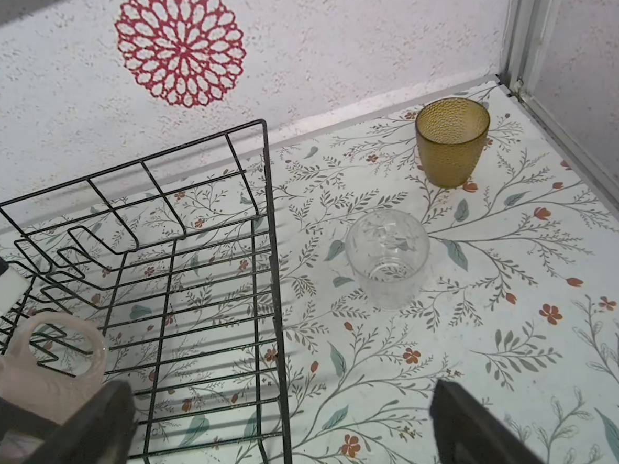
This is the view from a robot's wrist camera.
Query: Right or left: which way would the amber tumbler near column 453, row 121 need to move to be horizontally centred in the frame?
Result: Left
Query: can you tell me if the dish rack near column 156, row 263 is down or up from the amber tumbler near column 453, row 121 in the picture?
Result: Down
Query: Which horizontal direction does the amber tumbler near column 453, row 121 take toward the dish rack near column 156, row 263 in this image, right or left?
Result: Left
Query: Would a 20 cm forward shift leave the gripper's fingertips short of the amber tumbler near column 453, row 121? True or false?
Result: True
